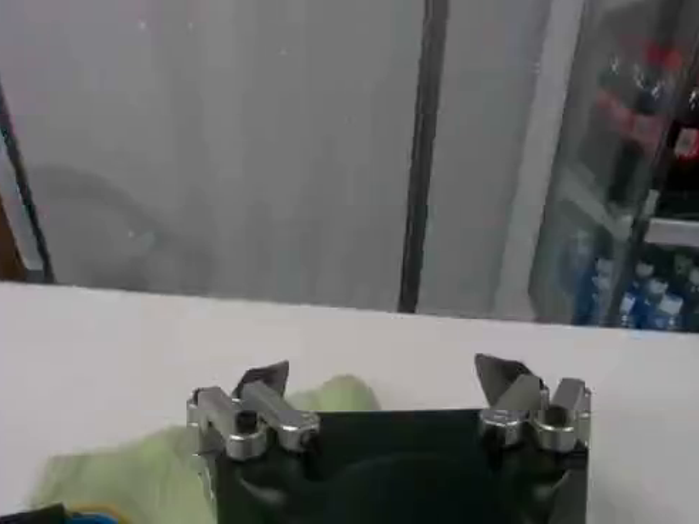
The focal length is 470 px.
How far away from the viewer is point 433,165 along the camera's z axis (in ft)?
4.455

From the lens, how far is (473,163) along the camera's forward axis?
133.7 centimetres

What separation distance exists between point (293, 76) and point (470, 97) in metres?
0.484

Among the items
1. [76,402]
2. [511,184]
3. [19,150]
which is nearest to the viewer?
[76,402]

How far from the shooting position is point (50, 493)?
0.719 feet

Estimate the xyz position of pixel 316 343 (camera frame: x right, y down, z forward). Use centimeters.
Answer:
(-2.2, 5.6, 32.2)

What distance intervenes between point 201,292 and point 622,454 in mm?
1561

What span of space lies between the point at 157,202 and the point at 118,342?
130.8cm

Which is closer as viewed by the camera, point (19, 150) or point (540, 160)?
point (540, 160)

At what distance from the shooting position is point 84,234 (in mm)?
1604

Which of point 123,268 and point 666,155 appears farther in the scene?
point 123,268

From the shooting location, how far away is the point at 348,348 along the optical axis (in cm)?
31.8

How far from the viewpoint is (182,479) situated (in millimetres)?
226

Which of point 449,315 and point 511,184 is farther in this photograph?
point 449,315

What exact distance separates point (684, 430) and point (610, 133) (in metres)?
0.658

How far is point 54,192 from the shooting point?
1546 millimetres

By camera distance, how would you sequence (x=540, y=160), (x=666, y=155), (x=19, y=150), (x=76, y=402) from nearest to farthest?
(x=76, y=402), (x=666, y=155), (x=540, y=160), (x=19, y=150)

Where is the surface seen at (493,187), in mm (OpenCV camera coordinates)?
(420, -217, 1357)

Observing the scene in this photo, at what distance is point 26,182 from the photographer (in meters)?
1.536

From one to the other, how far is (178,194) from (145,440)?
1358mm

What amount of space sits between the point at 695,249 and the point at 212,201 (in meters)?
1.279

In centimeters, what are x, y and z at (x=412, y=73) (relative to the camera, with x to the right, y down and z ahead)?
(17.0, -50.6, 126.7)

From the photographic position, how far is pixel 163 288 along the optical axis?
167.0 centimetres
